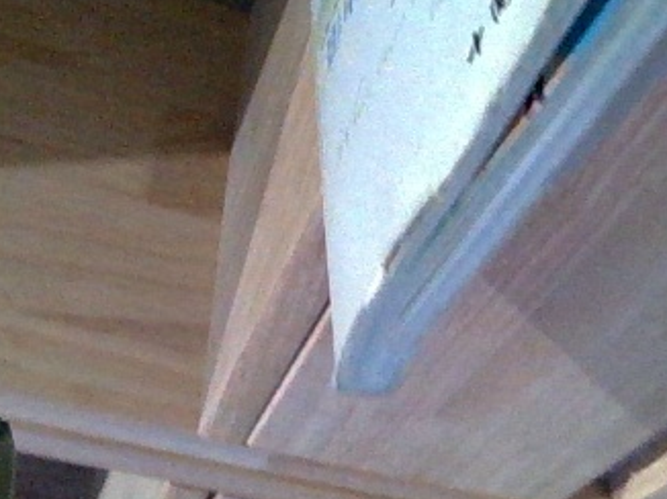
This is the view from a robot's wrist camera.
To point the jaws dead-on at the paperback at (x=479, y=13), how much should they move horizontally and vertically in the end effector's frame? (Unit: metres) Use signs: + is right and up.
+0.018, +0.046

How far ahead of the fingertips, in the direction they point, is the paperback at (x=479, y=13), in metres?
0.029

